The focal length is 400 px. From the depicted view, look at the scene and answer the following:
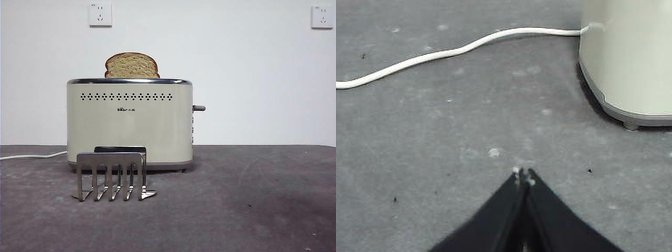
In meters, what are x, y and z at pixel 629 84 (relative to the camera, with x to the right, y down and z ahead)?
(0.101, -0.034, 0.314)

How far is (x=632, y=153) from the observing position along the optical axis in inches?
12.69

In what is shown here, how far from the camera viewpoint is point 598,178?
30.1 cm

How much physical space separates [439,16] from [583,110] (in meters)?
0.326

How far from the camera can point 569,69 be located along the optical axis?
444mm

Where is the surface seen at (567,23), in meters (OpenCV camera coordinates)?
(0.092, -0.149, 0.562)

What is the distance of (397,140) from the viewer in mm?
352

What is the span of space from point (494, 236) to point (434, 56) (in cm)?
41.1

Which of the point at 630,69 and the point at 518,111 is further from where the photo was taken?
the point at 518,111

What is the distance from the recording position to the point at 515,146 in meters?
0.337

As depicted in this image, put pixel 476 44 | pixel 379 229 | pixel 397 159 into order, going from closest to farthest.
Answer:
pixel 379 229 → pixel 397 159 → pixel 476 44

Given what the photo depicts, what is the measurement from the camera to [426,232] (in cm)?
27.0

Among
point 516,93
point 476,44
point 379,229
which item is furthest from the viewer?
point 476,44

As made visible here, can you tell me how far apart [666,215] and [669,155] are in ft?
0.215

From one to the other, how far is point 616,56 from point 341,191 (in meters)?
0.234

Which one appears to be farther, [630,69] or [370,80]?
[370,80]

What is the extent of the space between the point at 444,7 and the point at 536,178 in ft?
1.840

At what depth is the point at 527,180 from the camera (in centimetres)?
12.2

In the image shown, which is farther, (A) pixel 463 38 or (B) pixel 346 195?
(A) pixel 463 38

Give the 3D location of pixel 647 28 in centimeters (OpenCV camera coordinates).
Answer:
(10.5, -7.2, 28.2)

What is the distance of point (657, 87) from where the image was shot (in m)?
0.308

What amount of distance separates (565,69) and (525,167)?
171 millimetres

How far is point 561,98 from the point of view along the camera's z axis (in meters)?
0.396
